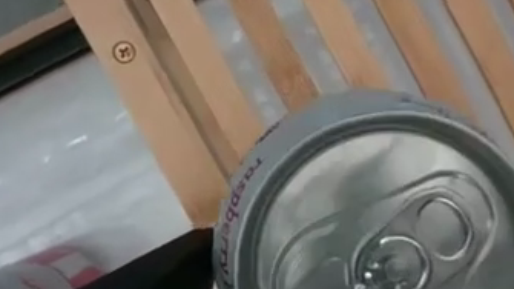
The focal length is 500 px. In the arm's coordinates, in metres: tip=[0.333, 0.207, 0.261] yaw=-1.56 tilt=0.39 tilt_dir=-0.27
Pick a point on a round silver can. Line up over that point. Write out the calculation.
Round silver can: at (381, 248)
Spot straight below the gripper: (378, 248)
Offset right in the picture ≈ -0.005 m
Offset up in the picture ≈ 0.004 m
Picture right, in the arm's axes = (cos(yaw), sin(yaw)) = (cos(-1.56), sin(-1.56)) = (0.011, -1.000)
Picture up, in the arm's axes = (-sin(yaw), cos(yaw)) = (1.000, 0.011)
Move = offset right × picture right + offset up × picture up = -0.005 × (0.011, -1.000) + 0.004 × (1.000, 0.011) = (0.004, 0.005) m
Target = tip + move = (0.333, 0.207) + (0.004, 0.005) = (0.337, 0.212) m
Length of the move = √(0.004² + 0.005²) = 0.006 m
Lined up before moving (within 0.02 m)? 0.006 < 0.02, so yes
